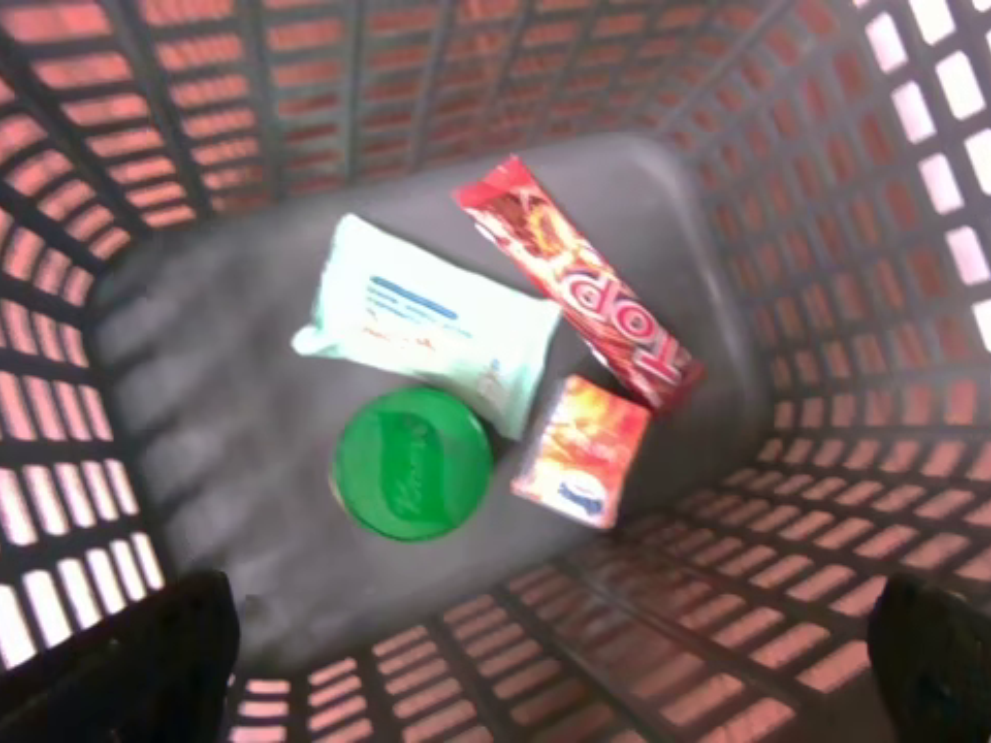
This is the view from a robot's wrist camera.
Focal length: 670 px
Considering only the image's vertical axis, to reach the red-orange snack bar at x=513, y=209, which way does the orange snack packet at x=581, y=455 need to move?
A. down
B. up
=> B
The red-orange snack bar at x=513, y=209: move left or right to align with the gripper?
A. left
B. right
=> B
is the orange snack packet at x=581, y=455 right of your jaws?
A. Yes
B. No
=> A
